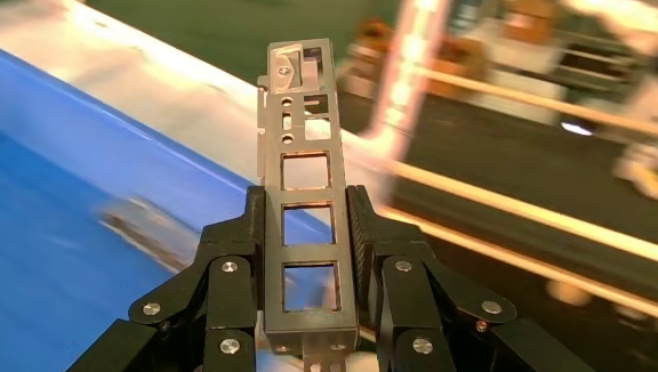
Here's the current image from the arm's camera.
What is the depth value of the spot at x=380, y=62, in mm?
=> 1568
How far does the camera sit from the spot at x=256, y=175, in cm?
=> 49.8
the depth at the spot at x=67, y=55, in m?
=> 0.575
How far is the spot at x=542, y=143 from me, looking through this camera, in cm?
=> 147.8
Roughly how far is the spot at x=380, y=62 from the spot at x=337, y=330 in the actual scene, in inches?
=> 59.0
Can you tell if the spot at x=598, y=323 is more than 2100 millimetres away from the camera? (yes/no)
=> no
